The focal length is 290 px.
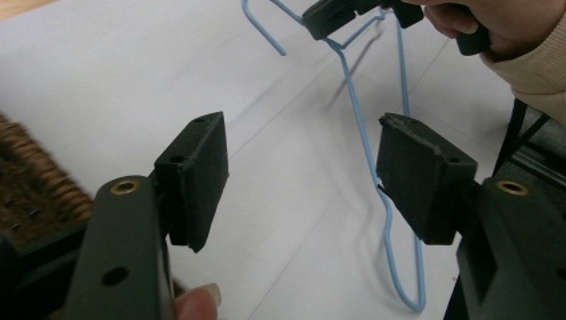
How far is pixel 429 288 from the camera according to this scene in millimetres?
212

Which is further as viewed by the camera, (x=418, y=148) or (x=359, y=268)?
(x=359, y=268)

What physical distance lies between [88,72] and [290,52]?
212 mm

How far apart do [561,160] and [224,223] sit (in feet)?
4.700

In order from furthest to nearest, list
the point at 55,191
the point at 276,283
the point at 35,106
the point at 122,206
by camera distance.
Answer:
1. the point at 35,106
2. the point at 276,283
3. the point at 55,191
4. the point at 122,206

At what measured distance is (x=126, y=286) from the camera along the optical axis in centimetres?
5.0

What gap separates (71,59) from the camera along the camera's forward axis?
0.950 feet

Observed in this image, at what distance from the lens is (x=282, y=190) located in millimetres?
241

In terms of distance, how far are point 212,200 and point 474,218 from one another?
0.075 metres

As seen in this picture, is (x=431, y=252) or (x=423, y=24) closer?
(x=431, y=252)

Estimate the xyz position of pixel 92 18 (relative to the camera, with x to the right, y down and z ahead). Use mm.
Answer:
(-218, -163, 329)

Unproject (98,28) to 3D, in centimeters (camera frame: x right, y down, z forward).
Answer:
(-20.6, -14.7, 32.0)

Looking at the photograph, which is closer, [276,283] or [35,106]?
[276,283]

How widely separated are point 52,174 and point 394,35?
403 mm

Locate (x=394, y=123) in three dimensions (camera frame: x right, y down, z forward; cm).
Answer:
(3.9, -1.3, 10.2)

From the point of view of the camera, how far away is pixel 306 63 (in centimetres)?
33.3

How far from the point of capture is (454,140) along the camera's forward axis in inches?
11.70

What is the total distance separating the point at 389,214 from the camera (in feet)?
0.792

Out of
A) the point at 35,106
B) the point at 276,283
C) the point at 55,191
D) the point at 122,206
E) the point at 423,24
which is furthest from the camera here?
the point at 423,24

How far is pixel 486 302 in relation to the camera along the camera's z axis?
0.207 feet

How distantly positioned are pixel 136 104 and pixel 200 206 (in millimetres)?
227

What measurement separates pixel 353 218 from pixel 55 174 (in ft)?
0.644

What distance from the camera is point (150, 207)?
68 millimetres
